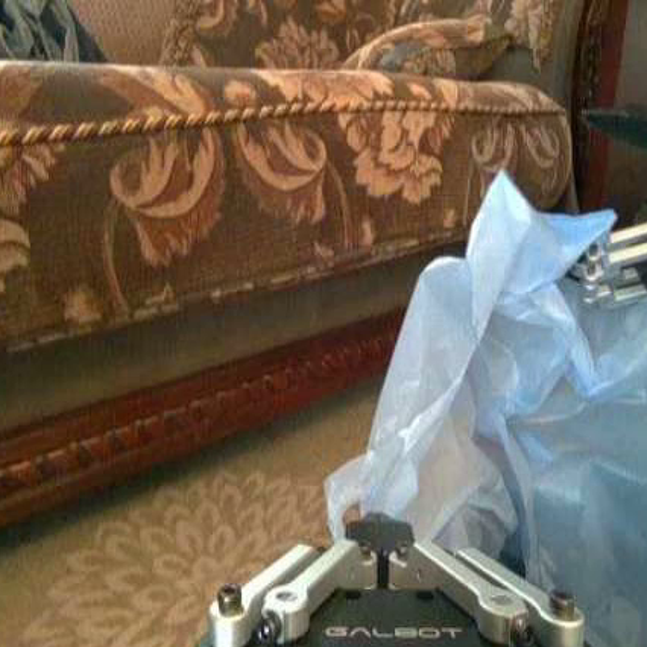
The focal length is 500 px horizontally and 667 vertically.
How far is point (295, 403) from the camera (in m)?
0.82
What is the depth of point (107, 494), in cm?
75.5
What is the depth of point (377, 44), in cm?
110.5
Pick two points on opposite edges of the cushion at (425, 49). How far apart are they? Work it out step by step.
Real size ≈ 34.1 cm
Edge pixels: (359, 49), (504, 49)
Size in the image = 504 - 359 = 145 px
